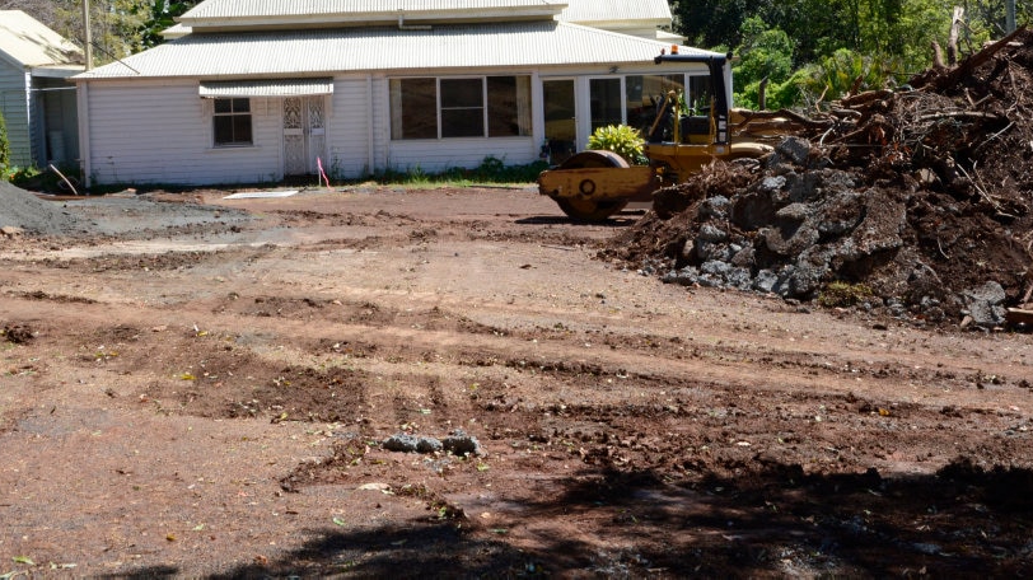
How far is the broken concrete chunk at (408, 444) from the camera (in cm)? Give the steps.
Edges: (381, 442), (443, 446)
Actual size ≈ 37.0 cm
Size in the image = √((443 − 381)² + (446 − 442)²) = 62 px
Focal length ≈ 1230 px
Depth = focal length × actual size / size in the image = 1230 × 37.0 / 62 = 734.0 cm
